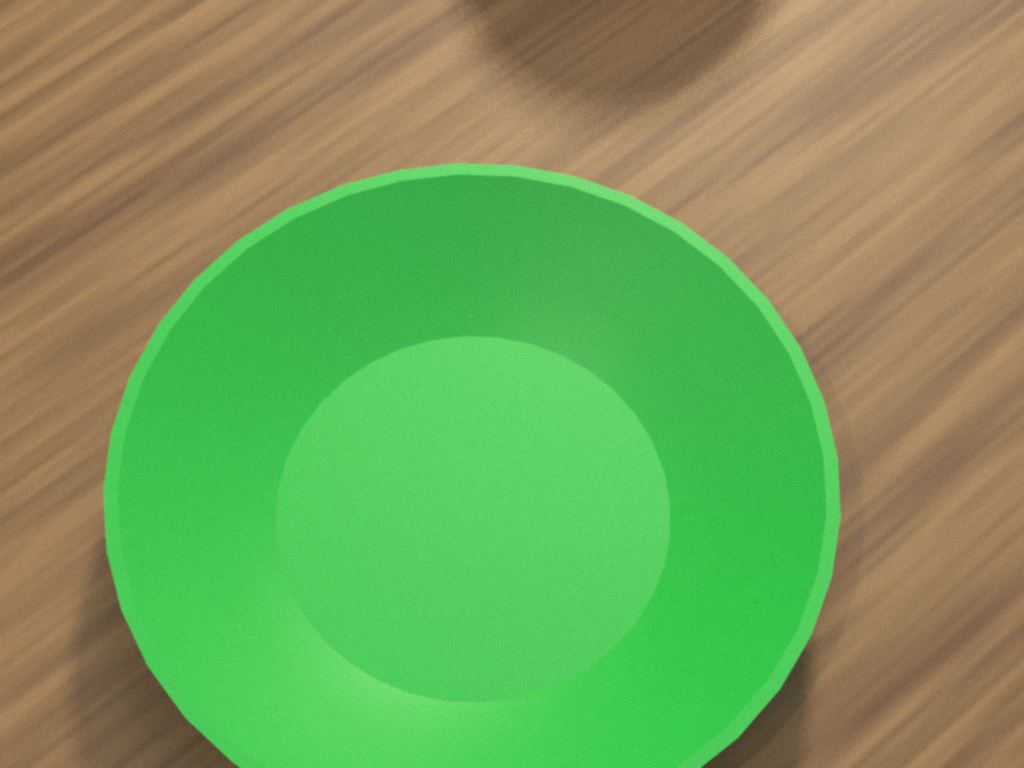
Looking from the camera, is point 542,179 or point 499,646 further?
point 542,179

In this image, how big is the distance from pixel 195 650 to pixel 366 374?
0.080 meters

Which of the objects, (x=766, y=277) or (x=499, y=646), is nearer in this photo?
(x=499, y=646)

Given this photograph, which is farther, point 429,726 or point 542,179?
point 542,179

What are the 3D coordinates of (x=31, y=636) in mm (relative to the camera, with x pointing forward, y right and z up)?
(418, -105, -55)

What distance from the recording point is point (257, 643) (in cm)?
40.7

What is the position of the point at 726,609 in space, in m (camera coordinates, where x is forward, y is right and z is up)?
(0.409, 0.046, -0.048)

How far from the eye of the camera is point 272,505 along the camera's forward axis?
0.427 metres

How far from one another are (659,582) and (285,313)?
0.343 ft

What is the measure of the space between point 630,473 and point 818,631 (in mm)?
54

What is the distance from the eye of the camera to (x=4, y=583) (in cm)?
42.3

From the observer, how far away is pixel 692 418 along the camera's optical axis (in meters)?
0.433

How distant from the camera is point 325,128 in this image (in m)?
0.477

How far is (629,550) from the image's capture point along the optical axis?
1.392 feet

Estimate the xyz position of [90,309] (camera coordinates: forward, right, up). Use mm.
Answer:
(453, -100, 18)

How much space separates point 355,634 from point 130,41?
0.562 ft

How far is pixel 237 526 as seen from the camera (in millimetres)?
421

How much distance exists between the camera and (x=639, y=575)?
0.422m

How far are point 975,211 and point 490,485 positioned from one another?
14.0 cm

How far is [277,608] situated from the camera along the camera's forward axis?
1.360ft
